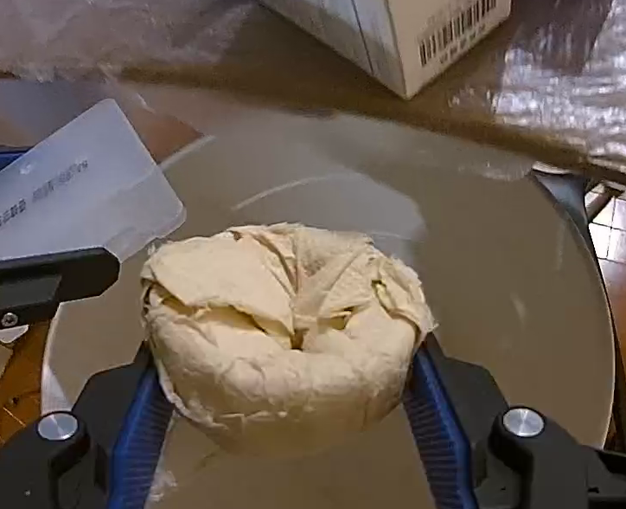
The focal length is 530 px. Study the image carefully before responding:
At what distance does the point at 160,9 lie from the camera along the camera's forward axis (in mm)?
208

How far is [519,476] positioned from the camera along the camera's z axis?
0.073m

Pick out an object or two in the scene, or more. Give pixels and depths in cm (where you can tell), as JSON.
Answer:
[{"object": "crumpled beige paper wad", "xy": [288, 328], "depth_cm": 10.4}, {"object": "lid", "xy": [67, 207], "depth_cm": 14.4}, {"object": "bin", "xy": [533, 271]}]

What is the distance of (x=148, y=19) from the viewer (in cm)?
20.7

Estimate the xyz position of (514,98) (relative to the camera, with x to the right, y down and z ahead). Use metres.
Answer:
(0.060, -0.045, 0.144)

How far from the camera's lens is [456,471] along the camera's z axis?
2.97 inches

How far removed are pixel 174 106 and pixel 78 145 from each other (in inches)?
2.23

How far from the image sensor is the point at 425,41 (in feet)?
0.451

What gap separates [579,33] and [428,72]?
56mm

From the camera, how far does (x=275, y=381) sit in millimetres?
95

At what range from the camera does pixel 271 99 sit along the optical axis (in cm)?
17.5

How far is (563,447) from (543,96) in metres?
0.107

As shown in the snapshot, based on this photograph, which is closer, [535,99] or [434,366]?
[434,366]

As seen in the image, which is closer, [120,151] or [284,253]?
[284,253]

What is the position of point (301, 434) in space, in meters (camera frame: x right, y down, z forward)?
(-0.002, 0.035, 0.100)

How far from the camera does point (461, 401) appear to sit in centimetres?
8.9

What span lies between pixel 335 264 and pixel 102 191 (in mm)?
75
